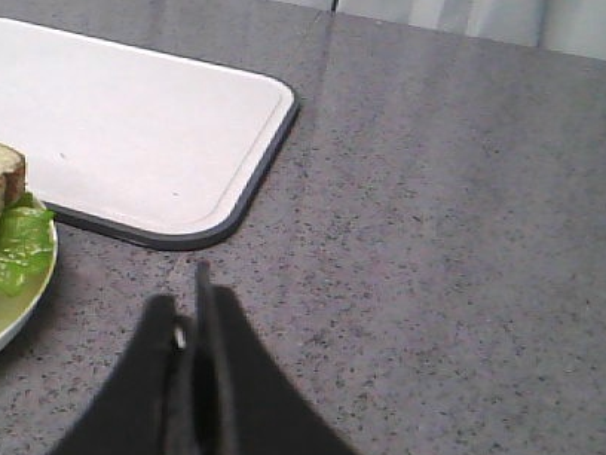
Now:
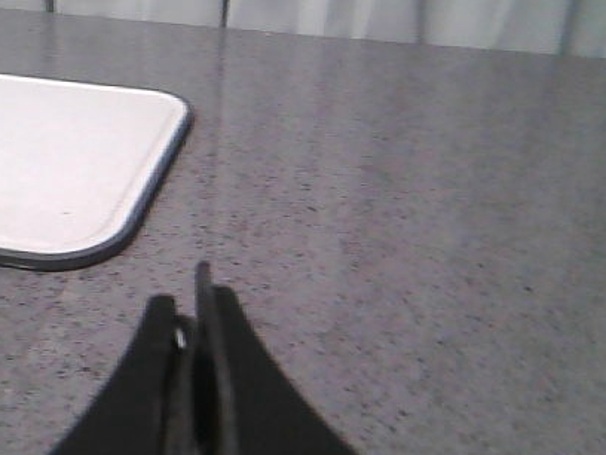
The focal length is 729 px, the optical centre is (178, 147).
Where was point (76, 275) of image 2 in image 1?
[183, 258]
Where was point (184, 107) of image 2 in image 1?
[292, 95]
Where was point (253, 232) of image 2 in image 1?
[355, 236]
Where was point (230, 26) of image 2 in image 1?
[341, 10]
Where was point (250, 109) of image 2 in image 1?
[358, 104]
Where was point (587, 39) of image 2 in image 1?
out of view
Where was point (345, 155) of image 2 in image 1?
[453, 164]
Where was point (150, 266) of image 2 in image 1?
[254, 258]
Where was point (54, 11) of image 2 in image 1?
out of view
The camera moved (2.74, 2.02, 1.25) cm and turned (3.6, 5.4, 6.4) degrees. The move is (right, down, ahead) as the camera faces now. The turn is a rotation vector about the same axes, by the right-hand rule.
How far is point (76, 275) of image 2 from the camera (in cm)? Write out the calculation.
In image 1: (183, 258)
Lens distortion: small
With the camera's turn undone = (183, 258) rotated by (-3.6, -5.4, -6.4) degrees = (129, 308)
Shift in x = 129 − 76 = 53 px
Pixels from centre = 129 − 178 = -49 px
Depth = (focal length × move right − pixels from centre × move ahead) / shift = (729 × 2.74 − (-49) × 1.25) / 53 = (1997.46 − (-61.25)) / 53 = 2058.71 / 53 = 38.8 cm
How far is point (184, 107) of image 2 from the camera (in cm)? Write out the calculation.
In image 1: (292, 95)
Lens distortion: small
With the camera's turn undone = (292, 95) rotated by (-3.6, -5.4, -6.4) degrees = (218, 133)
Shift in x = 218 − 184 = 34 px
Pixels from centre = 218 − 178 = 40 px
Depth = (focal length × move right − pixels from centre × move ahead) / shift = (729 × 2.74 − 40 × 1.25) / 34 = (1997.46 − 50) / 34 = 1947.46 / 34 = 57.3 cm
